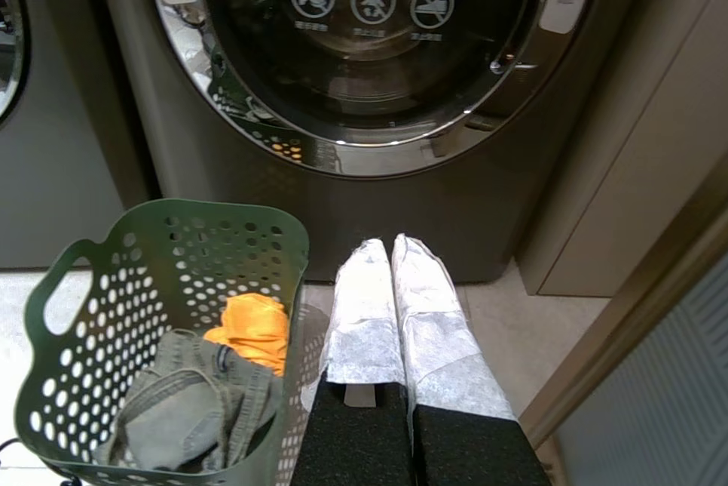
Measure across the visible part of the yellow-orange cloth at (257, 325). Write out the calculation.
Actual span ≈ 10.8 cm
Opposite edges: (242, 356), (271, 298)
Apparent span = √((271 − 242)² + (356 − 298)²) = 65 px
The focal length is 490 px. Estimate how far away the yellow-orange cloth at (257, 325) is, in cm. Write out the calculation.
Distance = focal length × actual span ÷ apparent span = 490 × 10.8 ÷ 65 = 81.4 cm
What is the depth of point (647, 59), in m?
0.667
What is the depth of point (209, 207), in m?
0.729
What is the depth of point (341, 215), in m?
0.860
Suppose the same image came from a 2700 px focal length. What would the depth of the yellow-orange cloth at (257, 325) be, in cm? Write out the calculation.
Distance = focal length × actual span ÷ apparent span = 2700 × 10.8 ÷ 65 = 448.6 cm
